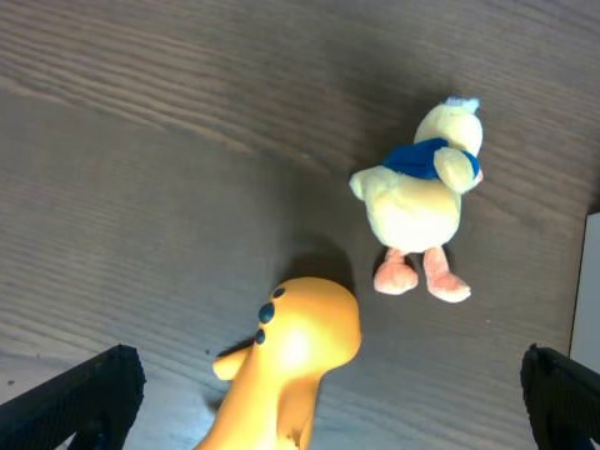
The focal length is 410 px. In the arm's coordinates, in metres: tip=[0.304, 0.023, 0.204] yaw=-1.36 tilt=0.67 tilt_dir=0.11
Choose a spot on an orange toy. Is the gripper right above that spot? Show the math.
Orange toy: pixel (306, 343)
Spot straight below the gripper: (305, 332)
Offset right in the image ≈ 0.002 m
Offset up in the image ≈ -0.006 m
Image right, in the arm's axes = (cos(yaw), sin(yaw)) = (cos(-1.36), sin(-1.36)) = (0.209, -0.978)
Image up, in the arm's axes = (-sin(yaw), cos(yaw)) = (0.978, 0.209)
Move = offset right × image right + offset up × image up = 0.002 × (0.209, -0.978) + (-0.006) × (0.978, 0.209) = (-0.005, -0.003) m
Goal = tip + move = (0.304, 0.023) + (-0.005, -0.003) = (0.299, 0.020) m
Length of the move = √((-0.005)² + (-0.003)²) = 0.006 m
Lined up (within 0.02 m)? 0.006 < 0.02, so yes
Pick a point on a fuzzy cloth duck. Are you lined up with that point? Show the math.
Fuzzy cloth duck: pixel (409, 189)
Spot straight below the gripper: (305, 332)
Offset right in the image ≈ 0.065 m
Offset up in the image ≈ 0.090 m
Image right, in the arm's axes = (cos(yaw), sin(yaw)) = (cos(-1.36), sin(-1.36)) = (0.209, -0.978)
Image up, in the arm's axes = (-sin(yaw), cos(yaw)) = (0.978, 0.209)
Move = offset right × image right + offset up × image up = 0.065 × (0.209, -0.978) + 0.090 × (0.978, 0.209) = (0.102, -0.045) m
Goal = tip + move = (0.304, 0.023) + (0.102, -0.045) = (0.406, -0.022) m
Length of the move = √(0.102² + (-0.045)²) = 0.111 m
Lined up (within 0.02 m)? 0.111 ≥ 0.02, so no
